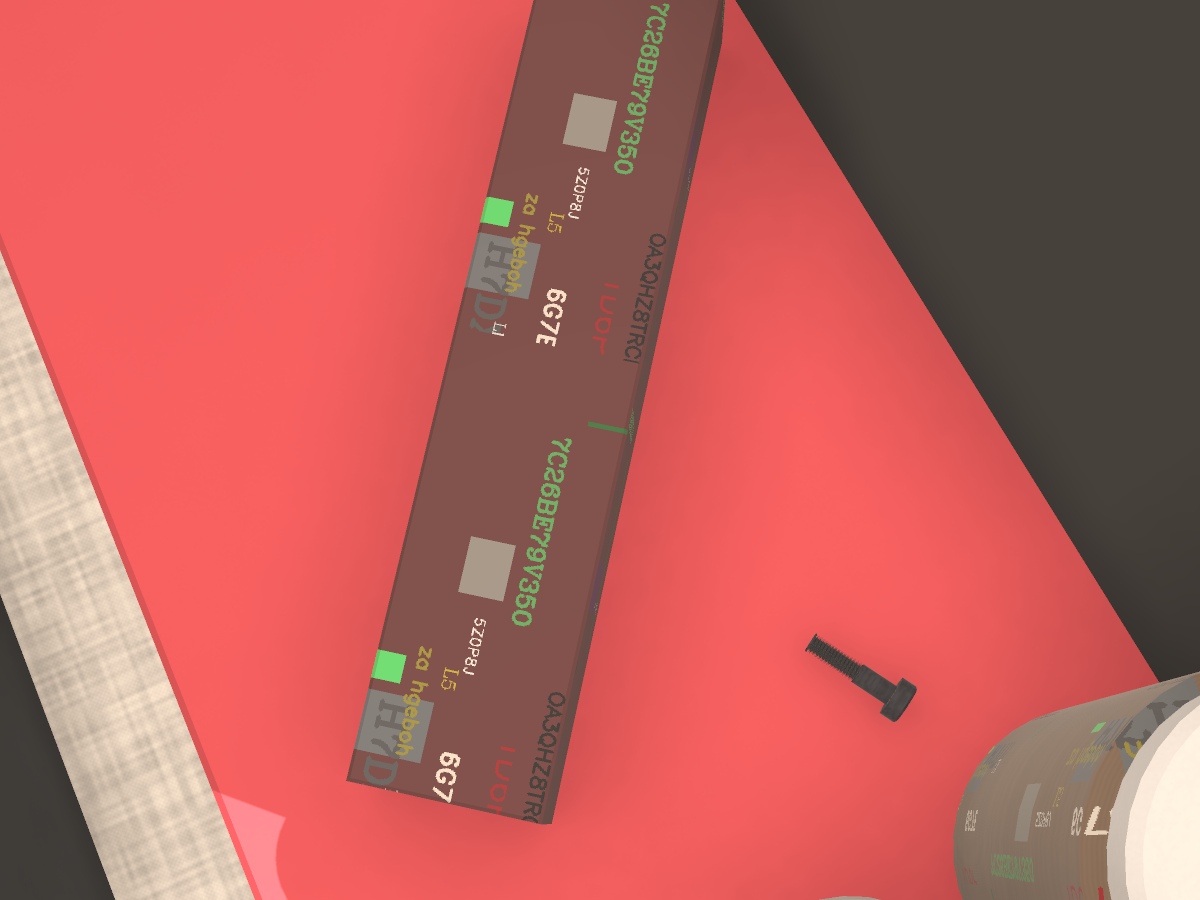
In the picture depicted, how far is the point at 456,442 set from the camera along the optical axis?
39.0 cm

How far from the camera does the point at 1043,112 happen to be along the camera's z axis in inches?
11.96

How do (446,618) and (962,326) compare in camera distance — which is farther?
(962,326)

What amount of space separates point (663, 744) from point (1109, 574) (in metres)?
0.106

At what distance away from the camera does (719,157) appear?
0.439 m

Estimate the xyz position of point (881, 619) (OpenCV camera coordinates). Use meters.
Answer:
(0.064, 0.039, 0.415)

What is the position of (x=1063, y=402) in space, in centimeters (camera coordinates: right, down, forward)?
(9.4, -1.0, 37.2)

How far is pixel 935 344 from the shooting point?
428 mm

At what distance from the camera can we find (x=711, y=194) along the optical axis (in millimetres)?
437

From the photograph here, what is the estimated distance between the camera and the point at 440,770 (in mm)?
377

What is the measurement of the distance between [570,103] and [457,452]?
82 mm

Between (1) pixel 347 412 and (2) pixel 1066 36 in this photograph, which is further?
(1) pixel 347 412

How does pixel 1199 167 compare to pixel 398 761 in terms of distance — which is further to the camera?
pixel 398 761

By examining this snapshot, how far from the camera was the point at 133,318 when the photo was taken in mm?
436

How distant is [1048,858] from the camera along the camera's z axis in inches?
11.81

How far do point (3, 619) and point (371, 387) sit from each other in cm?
66.2
